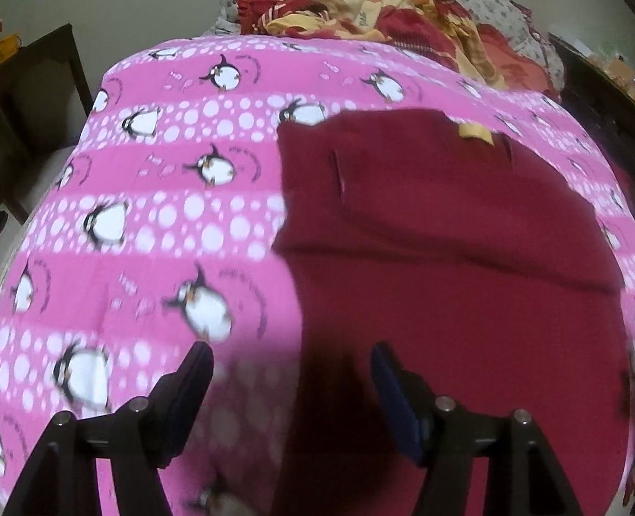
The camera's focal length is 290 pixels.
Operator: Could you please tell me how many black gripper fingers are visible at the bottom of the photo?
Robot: There are two black gripper fingers visible.
Operator: Straight-line distance, the surface at <238, 411> to the penguin-print pink sheet seen at <157, 219>?
Robot: 6.6 inches.
Operator: Depth of the surface at <347, 433> from the viewer?
Robot: 5.6 inches.
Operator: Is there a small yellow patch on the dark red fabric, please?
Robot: Yes, there is.
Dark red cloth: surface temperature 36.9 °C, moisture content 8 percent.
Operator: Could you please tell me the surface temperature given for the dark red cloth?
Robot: The surface temperature given for the dark red cloth is 36.9 °C.
Operator: Camera-to-penguin-print pink sheet seen at <157, 219> range?
Robot: 8.4 inches.
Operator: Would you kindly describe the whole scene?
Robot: A dark red piece of cloth, partly folded over, lies on a pink sheet printed with penguins and pale dots. Rumpled red and yellow fabric is piled at the far end, with dark furniture on either side. Parts of a black gripper reach in from the bottom of the view.
